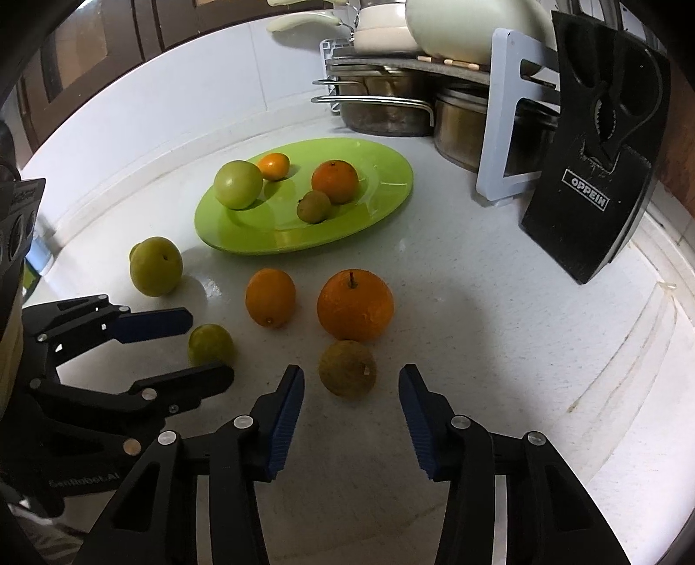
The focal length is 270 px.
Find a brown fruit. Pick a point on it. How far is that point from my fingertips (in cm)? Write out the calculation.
Where the fingertips would meet: pixel (353, 372), depth: about 12.9 cm
Brown fruit: pixel (347, 369), depth: about 12.0 cm
Forward = object depth - fingertip depth = 12.0 - 12.9 = -0.9 cm
Right of the fingertips: about -0.3 cm
Down from the fingertips: about -0.4 cm
Total distance = sqrt(forward^2 + right^2 + down^2) = sqrt((-0.9)^2 + (-0.3)^2 + (-0.4)^2) = 1.0 cm
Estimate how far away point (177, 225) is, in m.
0.261
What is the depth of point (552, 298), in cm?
15.7
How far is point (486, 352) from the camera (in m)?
0.141
